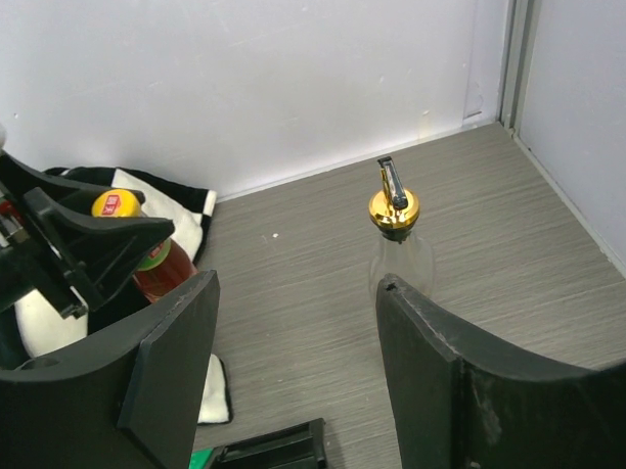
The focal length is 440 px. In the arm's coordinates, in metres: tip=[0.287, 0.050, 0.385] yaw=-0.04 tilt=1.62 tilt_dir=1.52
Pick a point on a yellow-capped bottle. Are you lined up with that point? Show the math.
Yellow-capped bottle: at (168, 269)
Where the gripper would land if it went straight down: below the image
Error right in the image ~ -0.153 m
Error up in the image ~ 0.141 m
Image right, in the arm's axes = (cos(yaw), sin(yaw)) = (cos(-0.04), sin(-0.04)) = (0.999, -0.040)
Image up, in the arm's axes = (-sin(yaw), cos(yaw)) = (0.040, 0.999)
Move = error right * image right + error up * image up = -0.153 * (0.999, -0.040) + 0.141 * (0.040, 0.999) = (-0.147, 0.147) m
New position = tip + move = (0.287, 0.050) + (-0.147, 0.147) = (0.140, 0.197) m
Distance to move = sqrt((-0.147)**2 + 0.147**2) = 0.208 m
Lined up (within 0.02 m)? 0.208 >= 0.02, so no
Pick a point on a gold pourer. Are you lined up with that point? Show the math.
Gold pourer: at (393, 205)
Where the gripper would land if it went straight down: below the image
Error right in the image ~ 0.040 m
Error up in the image ~ 0.125 m
Image right, in the arm's axes = (cos(yaw), sin(yaw)) = (cos(-0.04), sin(-0.04)) = (0.999, -0.040)
Image up, in the arm's axes = (-sin(yaw), cos(yaw)) = (0.040, 0.999)
Move = error right * image right + error up * image up = 0.040 * (0.999, -0.040) + 0.125 * (0.040, 0.999) = (0.045, 0.123) m
New position = tip + move = (0.287, 0.050) + (0.045, 0.123) = (0.332, 0.173) m
Distance to move = sqrt(0.045**2 + 0.123**2) = 0.131 m
Lined up (within 0.02 m)? 0.131 >= 0.02, so no
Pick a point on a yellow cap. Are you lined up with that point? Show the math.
Yellow cap: at (117, 203)
Where the gripper would land if it went straight down: below the image
Error right in the image ~ -0.153 m
Error up in the image ~ 0.142 m
Image right, in the arm's axes = (cos(yaw), sin(yaw)) = (cos(-0.04), sin(-0.04)) = (0.999, -0.040)
Image up, in the arm's axes = (-sin(yaw), cos(yaw)) = (0.040, 0.999)
Move = error right * image right + error up * image up = -0.153 * (0.999, -0.040) + 0.142 * (0.040, 0.999) = (-0.147, 0.148) m
New position = tip + move = (0.287, 0.050) + (-0.147, 0.148) = (0.140, 0.198) m
Distance to move = sqrt((-0.147)**2 + 0.148**2) = 0.209 m
Lined up (within 0.02 m)? 0.209 >= 0.02, so no
